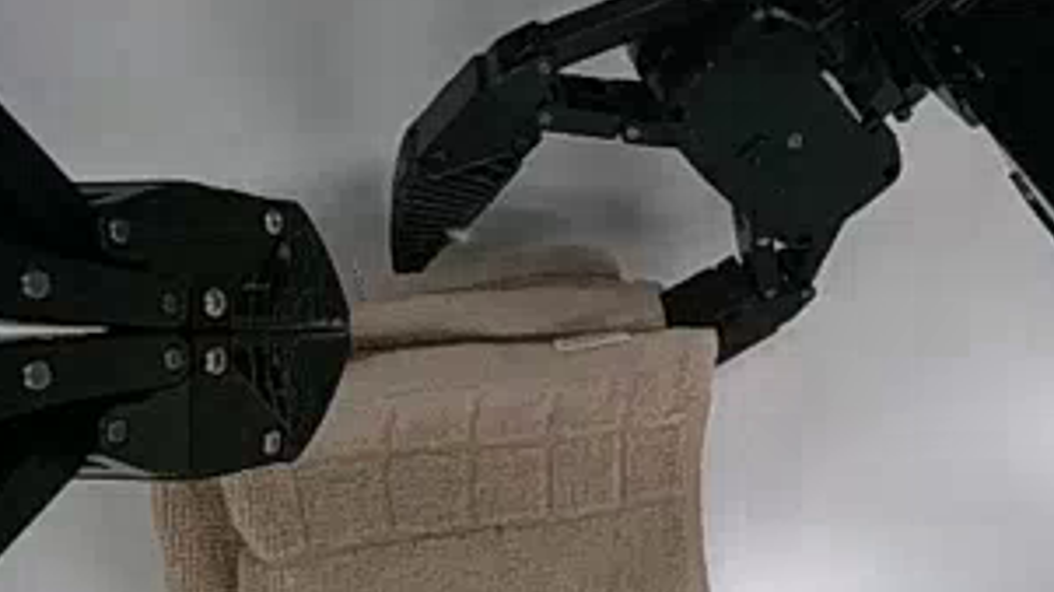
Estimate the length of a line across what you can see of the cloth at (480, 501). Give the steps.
True size ≈ 19.1 cm
Edges: (155, 505), (698, 499)
Size in pixels = √((698 − 155)² + (505 − 499)²) = 543 px
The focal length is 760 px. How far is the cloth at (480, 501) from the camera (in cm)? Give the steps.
Distance = focal length × true size / size in pixels = 760 × 19.1 / 543 = 26.7 cm
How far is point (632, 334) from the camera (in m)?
0.28
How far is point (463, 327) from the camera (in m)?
0.26
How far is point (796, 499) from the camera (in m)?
0.37
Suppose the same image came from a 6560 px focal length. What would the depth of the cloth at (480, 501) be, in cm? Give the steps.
Distance = focal length × true size / size in pixels = 6560 × 19.1 / 543 = 230.7 cm
